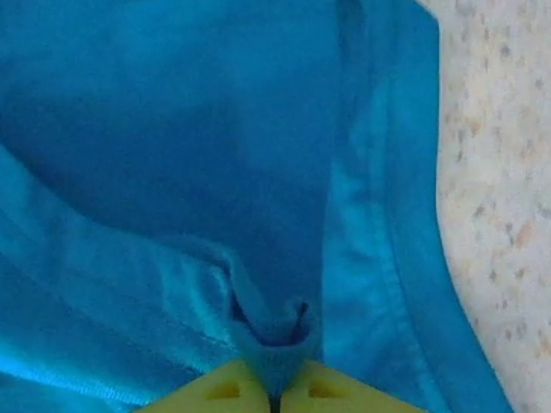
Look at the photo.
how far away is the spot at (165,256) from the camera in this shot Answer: 18.6 cm
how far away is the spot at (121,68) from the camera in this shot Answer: 19.9 cm
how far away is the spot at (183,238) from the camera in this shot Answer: 18.7 cm
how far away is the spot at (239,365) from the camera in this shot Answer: 8.9 cm
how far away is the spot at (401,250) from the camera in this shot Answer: 18.3 cm
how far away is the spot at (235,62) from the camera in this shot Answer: 19.6 cm
